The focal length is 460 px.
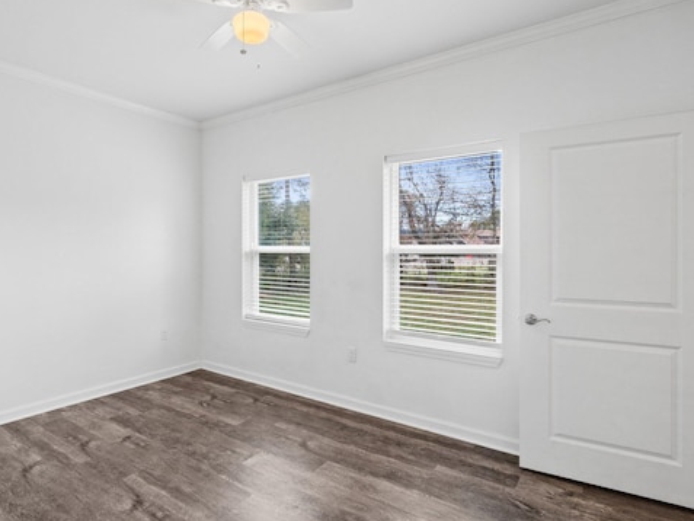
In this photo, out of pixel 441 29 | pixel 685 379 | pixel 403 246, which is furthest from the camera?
pixel 403 246

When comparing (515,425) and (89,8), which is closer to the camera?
(89,8)

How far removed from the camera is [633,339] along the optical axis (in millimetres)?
2548

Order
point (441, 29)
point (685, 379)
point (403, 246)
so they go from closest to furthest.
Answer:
1. point (685, 379)
2. point (441, 29)
3. point (403, 246)

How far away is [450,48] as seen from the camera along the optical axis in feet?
10.4

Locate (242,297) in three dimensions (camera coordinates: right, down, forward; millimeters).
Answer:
(-1052, 368, 4497)

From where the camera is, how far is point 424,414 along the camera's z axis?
11.1 feet

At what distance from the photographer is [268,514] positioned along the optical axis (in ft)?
7.54

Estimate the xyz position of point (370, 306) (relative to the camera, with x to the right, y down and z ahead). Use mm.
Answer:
(175, 361, 3629)

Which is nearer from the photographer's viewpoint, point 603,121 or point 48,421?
point 603,121

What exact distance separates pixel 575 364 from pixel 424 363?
3.35 ft

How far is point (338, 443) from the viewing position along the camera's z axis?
3105mm

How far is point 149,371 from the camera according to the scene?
433 centimetres

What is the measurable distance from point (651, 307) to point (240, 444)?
2.58 metres

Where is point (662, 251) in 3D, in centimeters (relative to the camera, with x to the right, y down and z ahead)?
(164, -5, 249)

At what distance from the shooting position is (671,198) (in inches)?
97.2

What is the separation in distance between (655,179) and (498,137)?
925 mm

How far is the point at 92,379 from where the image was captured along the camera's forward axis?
3.87 metres

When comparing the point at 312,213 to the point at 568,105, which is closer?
the point at 568,105

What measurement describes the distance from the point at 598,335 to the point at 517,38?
1.87m

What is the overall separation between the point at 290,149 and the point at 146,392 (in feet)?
8.35

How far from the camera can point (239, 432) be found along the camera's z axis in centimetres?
323

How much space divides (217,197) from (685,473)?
4196mm
